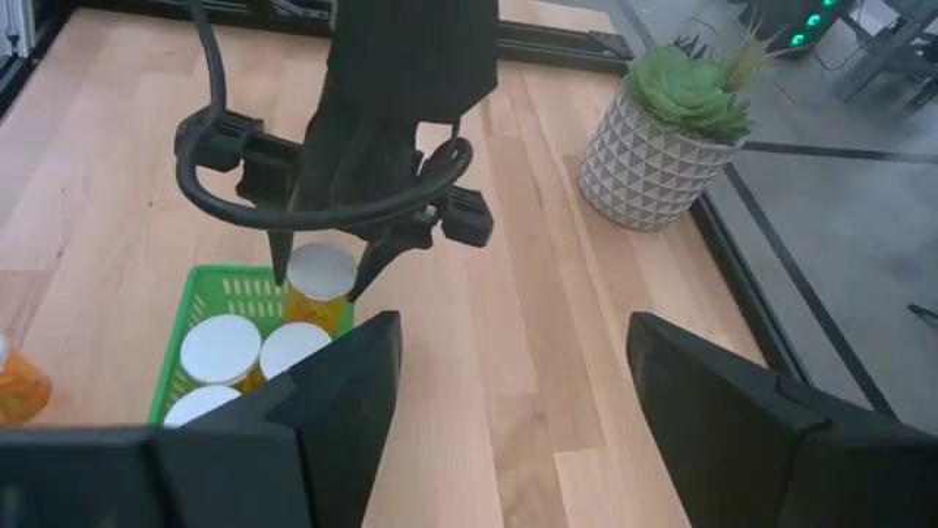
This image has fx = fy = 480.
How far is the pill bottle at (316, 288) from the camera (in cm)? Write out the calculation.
Physical size ≈ 5.4 cm
Opposite edges: (308, 321), (329, 243)
Apparent size = √((329 − 308)² + (321 − 243)²) = 81 px
Depth = focal length × physical size / apparent size = 480 × 5.4 / 81 = 32.0 cm
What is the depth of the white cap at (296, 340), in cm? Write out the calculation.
Physical size ≈ 4.1 cm
Opposite edges: (260, 363), (318, 327)
Apparent size = √((318 − 260)² + (363 − 327)²) = 68 px
Depth = focal length × physical size / apparent size = 480 × 4.1 / 68 = 28.9 cm
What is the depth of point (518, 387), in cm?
39.3
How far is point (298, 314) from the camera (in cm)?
32.0
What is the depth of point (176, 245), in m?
0.40
